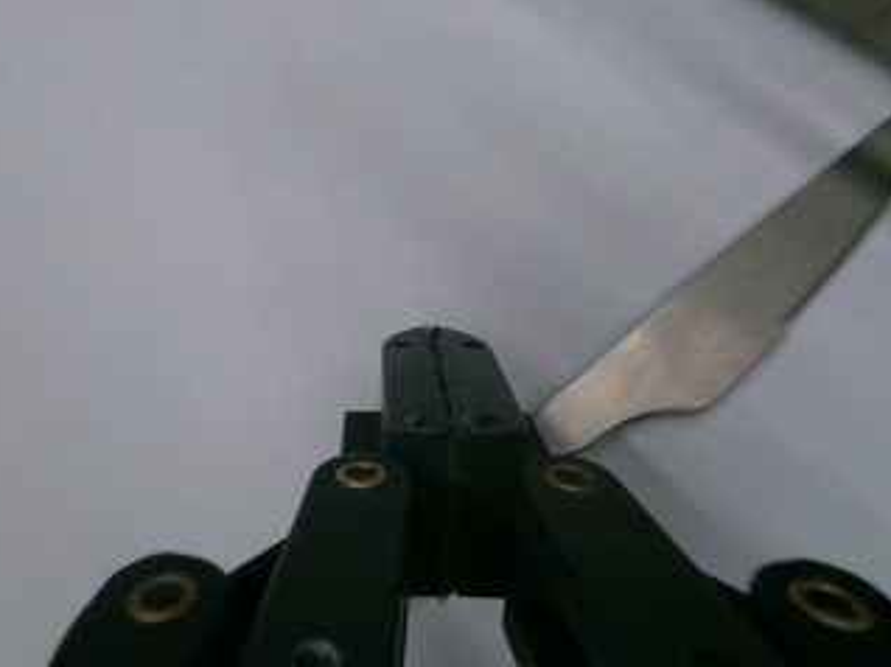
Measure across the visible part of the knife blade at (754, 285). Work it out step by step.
Physical size ≈ 2.0 cm
Endpoints: (724, 250), (788, 324)
Size in the image = √((788 − 724)² + (324 − 250)²) = 98 px
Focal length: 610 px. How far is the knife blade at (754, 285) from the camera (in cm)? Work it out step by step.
Distance = focal length × physical size / size in the image = 610 × 2.0 / 98 = 12.4 cm
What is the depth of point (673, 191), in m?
0.136
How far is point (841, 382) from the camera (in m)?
0.119
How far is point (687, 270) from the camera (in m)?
0.131
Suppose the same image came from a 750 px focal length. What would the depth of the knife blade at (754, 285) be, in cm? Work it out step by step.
Distance = focal length × physical size / size in the image = 750 × 2.0 / 98 = 15.3 cm
